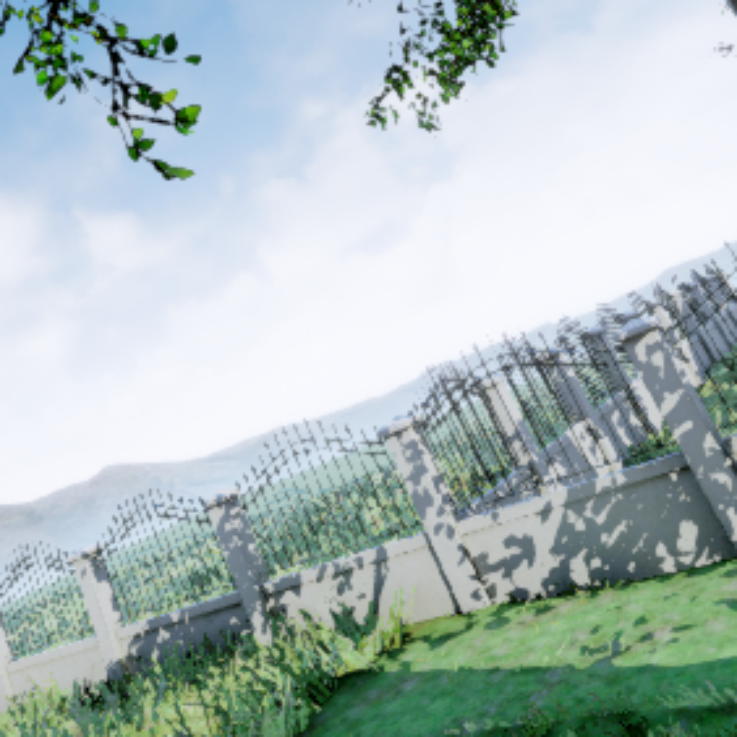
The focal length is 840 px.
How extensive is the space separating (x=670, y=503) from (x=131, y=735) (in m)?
6.25

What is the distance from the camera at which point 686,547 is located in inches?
388

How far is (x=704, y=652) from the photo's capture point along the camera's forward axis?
7.33 m

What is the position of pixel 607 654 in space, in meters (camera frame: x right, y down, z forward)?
(1.84, 2.23, 8.02)

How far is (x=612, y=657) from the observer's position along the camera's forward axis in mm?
7920

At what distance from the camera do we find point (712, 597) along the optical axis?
8.43 meters

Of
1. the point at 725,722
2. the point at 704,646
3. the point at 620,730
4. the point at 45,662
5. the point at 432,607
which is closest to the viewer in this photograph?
the point at 725,722

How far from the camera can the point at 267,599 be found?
495 inches

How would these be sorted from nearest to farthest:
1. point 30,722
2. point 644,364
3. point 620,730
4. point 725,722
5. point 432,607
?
point 725,722, point 620,730, point 644,364, point 432,607, point 30,722

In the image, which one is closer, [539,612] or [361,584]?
[539,612]

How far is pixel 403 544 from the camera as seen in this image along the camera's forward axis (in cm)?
1138

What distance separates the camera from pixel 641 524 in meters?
10.0

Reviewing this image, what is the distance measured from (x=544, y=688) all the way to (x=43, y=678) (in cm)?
1070

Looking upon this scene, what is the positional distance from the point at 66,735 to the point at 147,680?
1.81 m

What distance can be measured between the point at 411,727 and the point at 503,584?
10.1ft

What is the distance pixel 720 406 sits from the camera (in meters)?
19.2

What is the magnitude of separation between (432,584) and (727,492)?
3624 mm

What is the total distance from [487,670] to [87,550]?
25.9 feet

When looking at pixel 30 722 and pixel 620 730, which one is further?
pixel 30 722

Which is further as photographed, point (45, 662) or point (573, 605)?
point (45, 662)

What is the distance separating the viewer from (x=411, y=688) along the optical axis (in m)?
9.08

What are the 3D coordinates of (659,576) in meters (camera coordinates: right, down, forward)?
(2.84, 1.97, 9.90)

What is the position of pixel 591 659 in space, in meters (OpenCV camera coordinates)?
(1.72, 2.29, 8.04)
